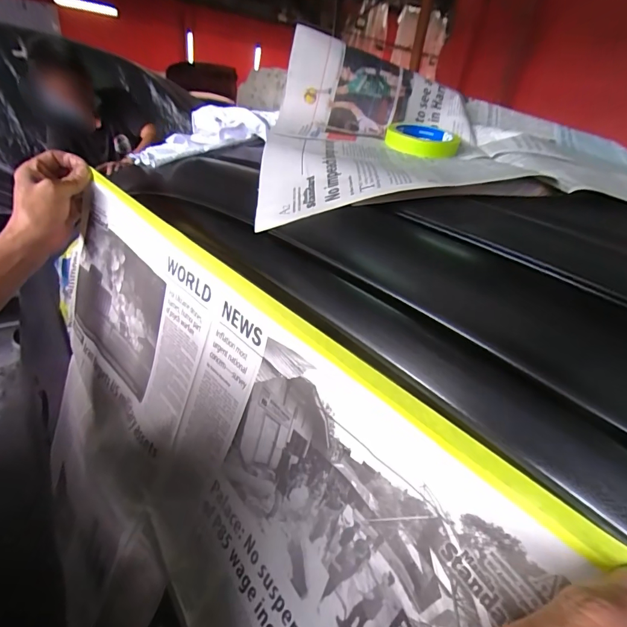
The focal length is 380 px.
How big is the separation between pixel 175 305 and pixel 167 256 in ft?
0.17

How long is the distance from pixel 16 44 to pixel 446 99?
8.127 ft

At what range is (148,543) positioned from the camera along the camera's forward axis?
1.338ft

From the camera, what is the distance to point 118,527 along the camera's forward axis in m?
0.43

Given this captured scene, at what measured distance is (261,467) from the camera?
32.4cm

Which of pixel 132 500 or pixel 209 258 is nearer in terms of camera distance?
pixel 209 258

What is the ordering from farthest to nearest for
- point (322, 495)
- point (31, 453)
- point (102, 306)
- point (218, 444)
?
point (31, 453), point (102, 306), point (218, 444), point (322, 495)

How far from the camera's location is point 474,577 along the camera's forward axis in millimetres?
201

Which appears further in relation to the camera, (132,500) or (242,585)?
(132,500)

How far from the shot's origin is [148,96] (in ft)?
7.72

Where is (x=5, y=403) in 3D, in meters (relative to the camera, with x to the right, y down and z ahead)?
(-1.420, 0.415, 1.750)

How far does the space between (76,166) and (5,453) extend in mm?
1756

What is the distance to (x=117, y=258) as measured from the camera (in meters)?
0.48

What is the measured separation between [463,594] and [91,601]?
0.49 m

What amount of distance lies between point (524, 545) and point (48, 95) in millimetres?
2114

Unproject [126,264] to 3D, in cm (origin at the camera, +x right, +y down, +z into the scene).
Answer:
(-23.0, -6.0, 46.6)

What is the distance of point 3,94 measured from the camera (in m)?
1.95

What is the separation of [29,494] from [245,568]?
1803 mm

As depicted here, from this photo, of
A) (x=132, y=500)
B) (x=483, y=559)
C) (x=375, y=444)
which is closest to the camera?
(x=483, y=559)

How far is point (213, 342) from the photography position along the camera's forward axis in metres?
0.35

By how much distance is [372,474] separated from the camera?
10.12 inches

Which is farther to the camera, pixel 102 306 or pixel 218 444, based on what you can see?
pixel 102 306

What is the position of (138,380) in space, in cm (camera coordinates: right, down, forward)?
(-21.3, 8.1, 46.2)
